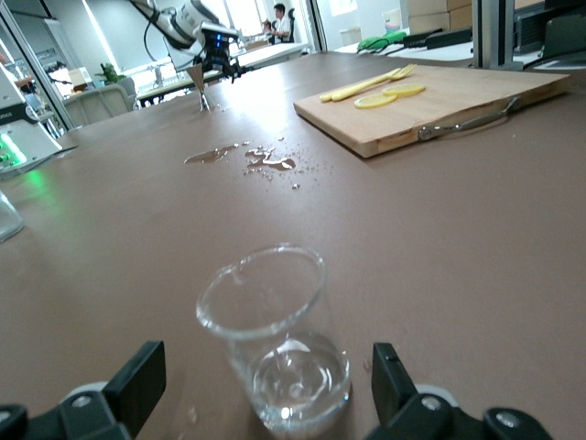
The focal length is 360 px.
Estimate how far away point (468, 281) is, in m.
0.18
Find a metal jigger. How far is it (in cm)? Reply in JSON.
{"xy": [196, 72], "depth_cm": 90.0}
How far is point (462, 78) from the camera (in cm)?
47.5
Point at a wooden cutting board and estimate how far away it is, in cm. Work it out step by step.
Pixel: (459, 95)
Opposite edges: (323, 130), (537, 73)
Size in pixels = sqrt((537 - 323)**2 + (130 - 73)**2) = 221 px
Actual size ~ 25.6 cm
Depth = focal length * actual size / size in pixels = 360 * 25.6 / 221 = 41.7 cm
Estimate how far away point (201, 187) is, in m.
0.43
